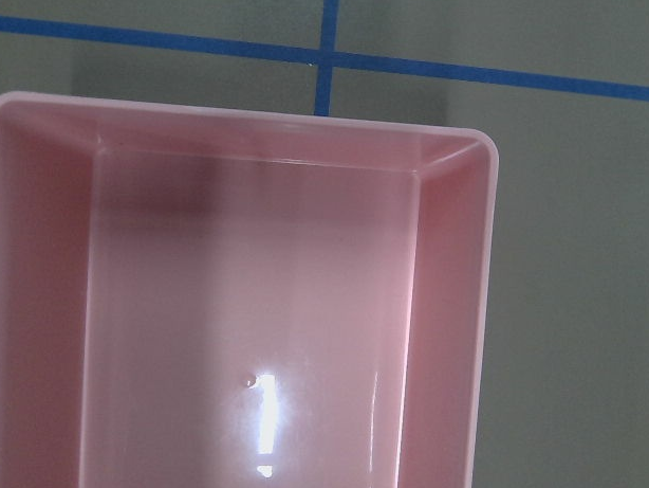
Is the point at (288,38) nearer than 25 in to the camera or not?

Yes.

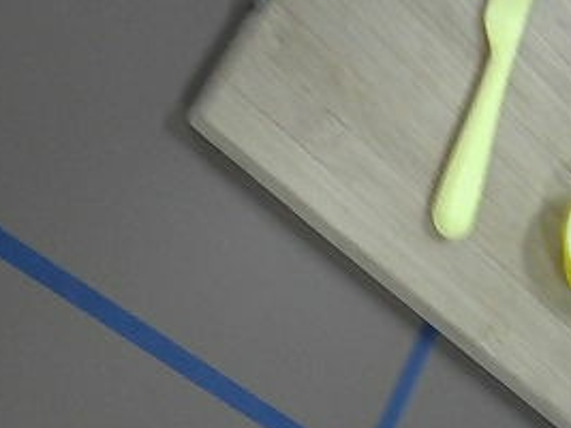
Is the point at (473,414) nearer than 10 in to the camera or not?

No.

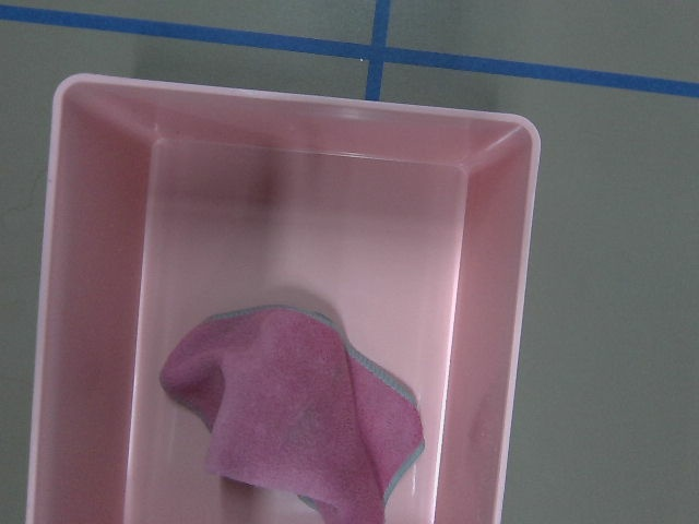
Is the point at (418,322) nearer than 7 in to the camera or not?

No.

